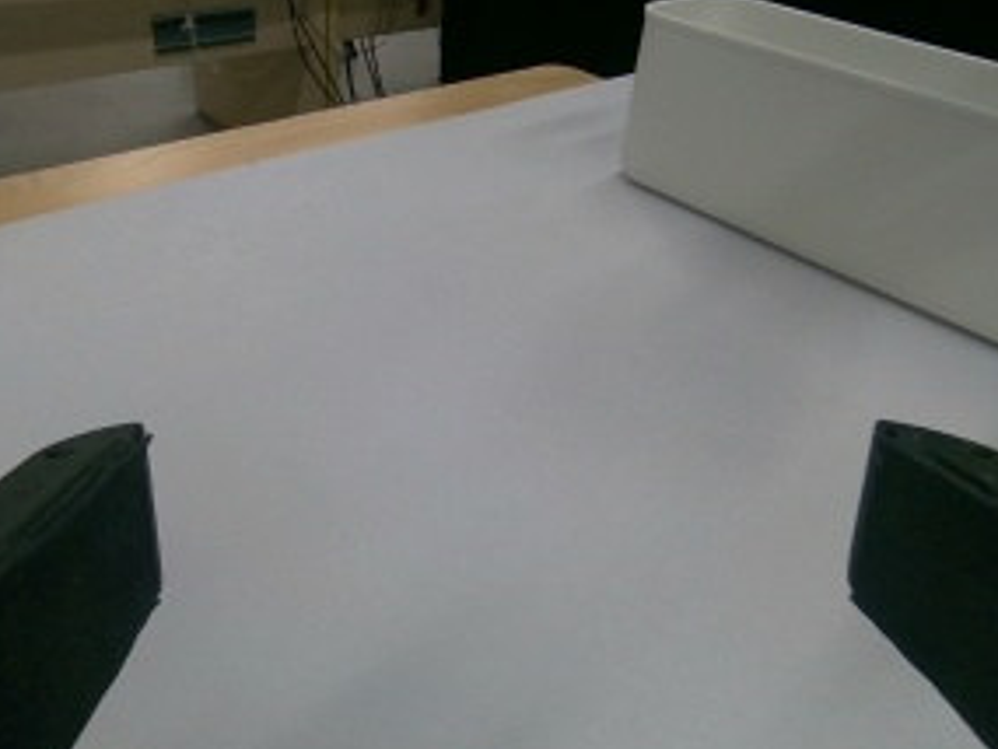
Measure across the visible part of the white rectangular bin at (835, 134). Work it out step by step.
True size: about 13.1 cm
Opposite edges: (845, 276), (946, 49)
Size in pixels = sqrt((946 - 845)^2 + (276 - 49)^2) = 248 px
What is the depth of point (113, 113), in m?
2.004
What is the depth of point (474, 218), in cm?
40.6
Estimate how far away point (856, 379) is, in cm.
32.2
